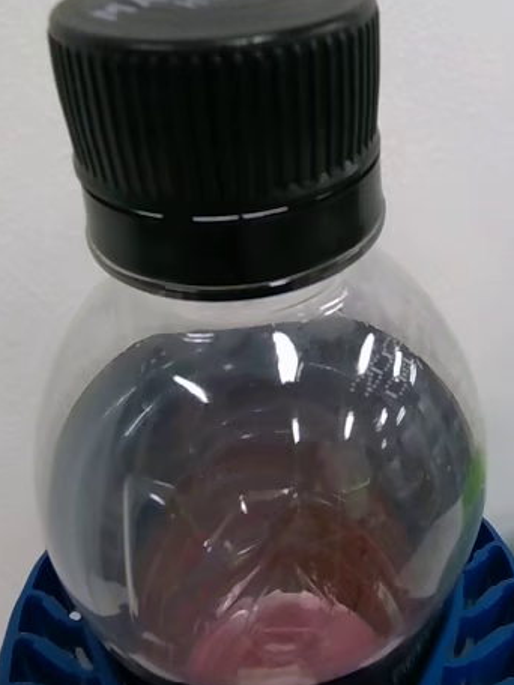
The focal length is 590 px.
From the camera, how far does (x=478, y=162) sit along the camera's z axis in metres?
0.21

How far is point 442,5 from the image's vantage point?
0.18 meters

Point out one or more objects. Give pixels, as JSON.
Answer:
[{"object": "bottle", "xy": [263, 440]}]

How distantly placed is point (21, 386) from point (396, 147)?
150 mm

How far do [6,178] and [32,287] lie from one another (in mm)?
34

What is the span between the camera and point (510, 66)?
19.8cm

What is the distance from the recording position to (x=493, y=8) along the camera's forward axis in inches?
7.39

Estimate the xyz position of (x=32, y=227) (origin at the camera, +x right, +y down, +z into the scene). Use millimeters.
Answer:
(-68, -35, 180)

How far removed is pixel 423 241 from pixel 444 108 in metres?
0.05

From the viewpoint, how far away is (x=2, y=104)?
0.17m

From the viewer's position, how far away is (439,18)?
7.30 inches

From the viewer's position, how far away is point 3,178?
17.4cm

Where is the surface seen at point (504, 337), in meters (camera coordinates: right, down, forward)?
(0.106, -0.002, 0.248)

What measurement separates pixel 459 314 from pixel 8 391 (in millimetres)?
171

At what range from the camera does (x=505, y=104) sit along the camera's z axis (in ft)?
0.67
